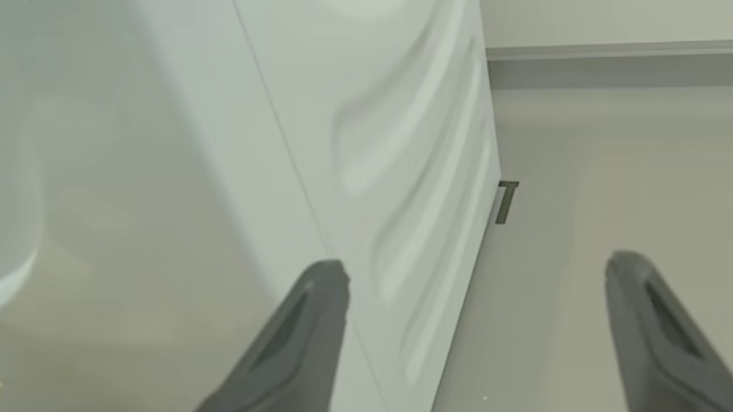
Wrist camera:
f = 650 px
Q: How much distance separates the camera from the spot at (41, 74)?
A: 266 millimetres.
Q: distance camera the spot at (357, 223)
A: 389 millimetres.
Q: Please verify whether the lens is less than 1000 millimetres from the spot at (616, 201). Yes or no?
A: Yes.
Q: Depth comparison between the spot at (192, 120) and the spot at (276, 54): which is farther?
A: The spot at (276, 54).
